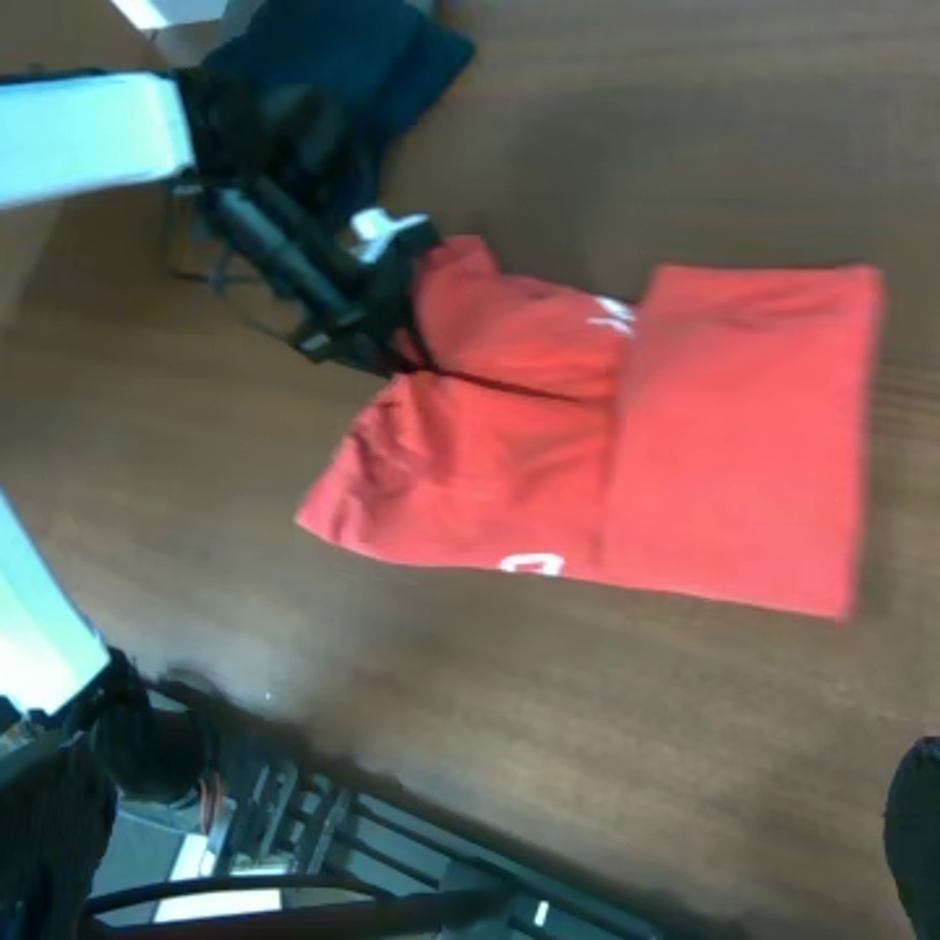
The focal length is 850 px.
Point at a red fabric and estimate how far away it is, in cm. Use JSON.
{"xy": [620, 447], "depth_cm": 55.5}
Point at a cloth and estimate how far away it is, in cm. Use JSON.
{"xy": [359, 48], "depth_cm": 82.1}
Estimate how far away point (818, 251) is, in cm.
58.5
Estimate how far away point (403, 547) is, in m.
0.609
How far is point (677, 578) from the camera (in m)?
0.517
